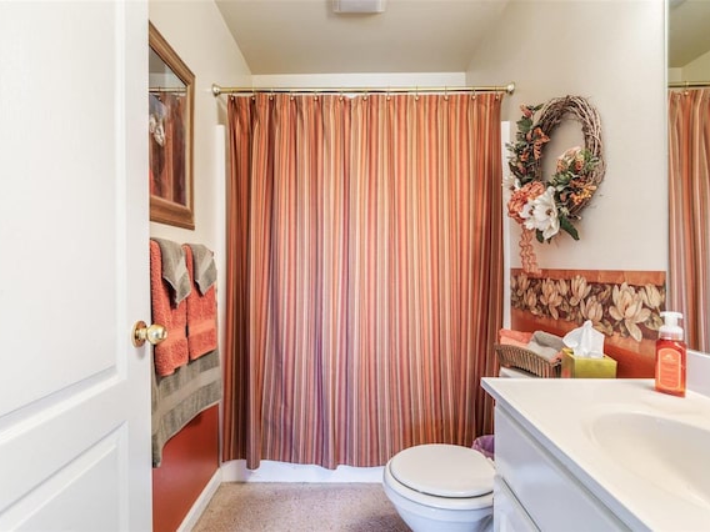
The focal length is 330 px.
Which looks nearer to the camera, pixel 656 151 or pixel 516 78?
pixel 656 151

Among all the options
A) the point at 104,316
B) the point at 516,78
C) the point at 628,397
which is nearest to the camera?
the point at 104,316

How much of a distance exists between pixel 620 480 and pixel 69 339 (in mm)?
915

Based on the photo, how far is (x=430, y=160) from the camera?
5.74 ft

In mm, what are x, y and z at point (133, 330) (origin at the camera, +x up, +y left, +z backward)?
(-151, 520, -759)

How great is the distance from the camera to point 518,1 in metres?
1.67

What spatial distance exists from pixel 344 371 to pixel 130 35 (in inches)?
60.1

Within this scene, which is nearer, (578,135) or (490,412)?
(578,135)

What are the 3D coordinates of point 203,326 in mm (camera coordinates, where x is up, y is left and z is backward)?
(-251, 630, -1353)

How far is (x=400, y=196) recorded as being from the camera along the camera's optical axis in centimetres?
174

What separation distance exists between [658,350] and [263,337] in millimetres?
1506

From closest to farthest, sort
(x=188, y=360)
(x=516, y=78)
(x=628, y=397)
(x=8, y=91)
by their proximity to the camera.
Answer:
(x=8, y=91)
(x=628, y=397)
(x=188, y=360)
(x=516, y=78)

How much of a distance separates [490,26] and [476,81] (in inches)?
11.6

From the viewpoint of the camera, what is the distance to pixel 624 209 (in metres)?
1.07

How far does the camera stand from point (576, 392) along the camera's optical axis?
85 cm

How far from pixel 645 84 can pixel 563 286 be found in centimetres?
71

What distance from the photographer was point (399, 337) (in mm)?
1730

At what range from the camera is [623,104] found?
107 centimetres

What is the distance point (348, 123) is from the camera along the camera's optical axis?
174cm

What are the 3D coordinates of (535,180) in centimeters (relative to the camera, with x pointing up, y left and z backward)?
(36, -76, -145)

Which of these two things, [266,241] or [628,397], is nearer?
[628,397]

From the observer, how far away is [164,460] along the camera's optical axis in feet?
4.01

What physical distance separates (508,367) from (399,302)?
57cm
